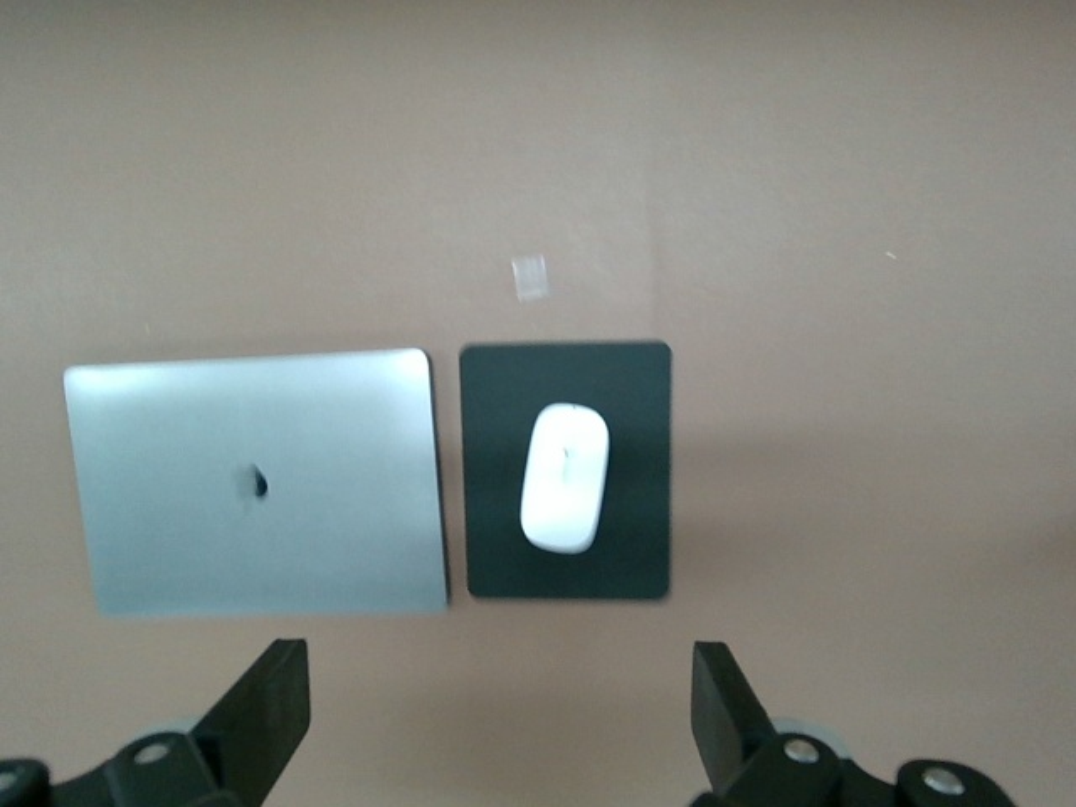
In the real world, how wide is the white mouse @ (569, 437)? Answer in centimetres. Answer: That'd be about 6.2 centimetres.
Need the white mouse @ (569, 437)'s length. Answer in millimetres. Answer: Looks like 115 millimetres.
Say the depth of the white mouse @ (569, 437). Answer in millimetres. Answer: Approximately 503 millimetres.
